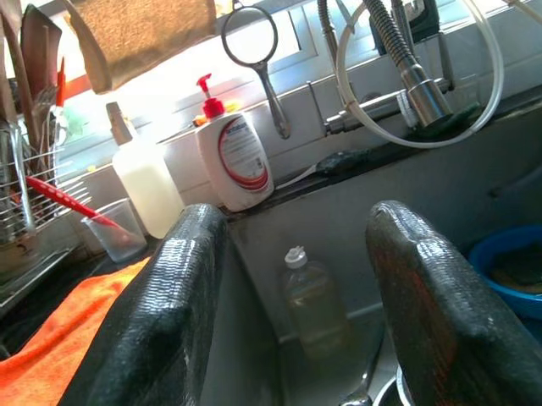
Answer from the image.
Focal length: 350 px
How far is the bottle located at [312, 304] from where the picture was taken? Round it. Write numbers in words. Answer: forty-six centimetres
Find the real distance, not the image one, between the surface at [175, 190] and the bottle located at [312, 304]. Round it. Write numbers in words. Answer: twenty-six centimetres
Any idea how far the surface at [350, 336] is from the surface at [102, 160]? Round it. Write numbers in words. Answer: fifty-one centimetres
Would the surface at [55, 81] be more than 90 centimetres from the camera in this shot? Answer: no
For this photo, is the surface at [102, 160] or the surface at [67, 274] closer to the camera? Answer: the surface at [67, 274]
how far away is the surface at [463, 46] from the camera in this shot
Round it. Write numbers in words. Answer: forty-eight centimetres
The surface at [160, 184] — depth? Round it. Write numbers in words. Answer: forty-nine centimetres
